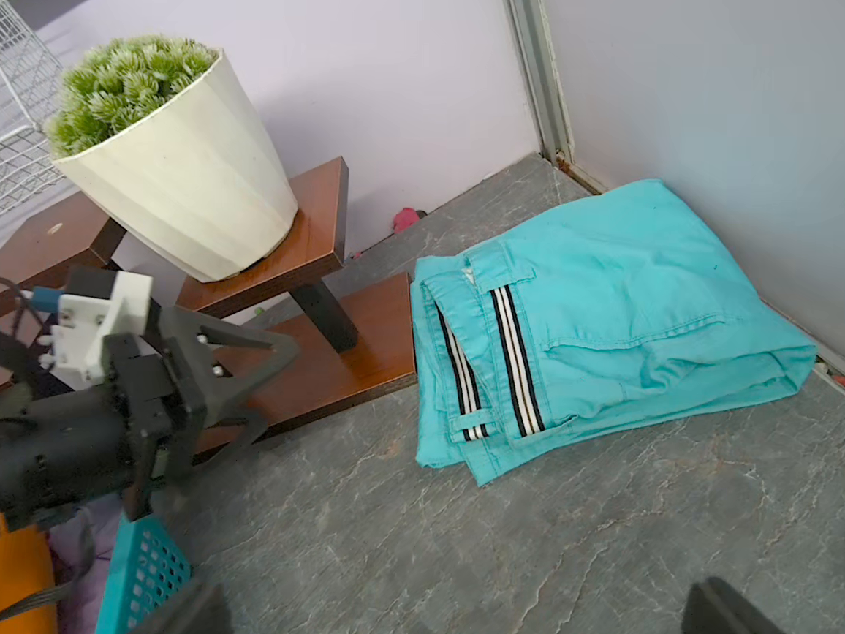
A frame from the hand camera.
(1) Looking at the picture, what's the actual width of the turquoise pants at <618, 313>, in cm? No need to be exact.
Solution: I'd say 28 cm.
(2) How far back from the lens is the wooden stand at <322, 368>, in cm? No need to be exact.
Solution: About 53 cm.
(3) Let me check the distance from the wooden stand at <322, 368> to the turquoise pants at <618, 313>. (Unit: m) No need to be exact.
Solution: Around 0.30 m.
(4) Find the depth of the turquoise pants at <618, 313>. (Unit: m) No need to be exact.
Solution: Looks like 0.41 m.
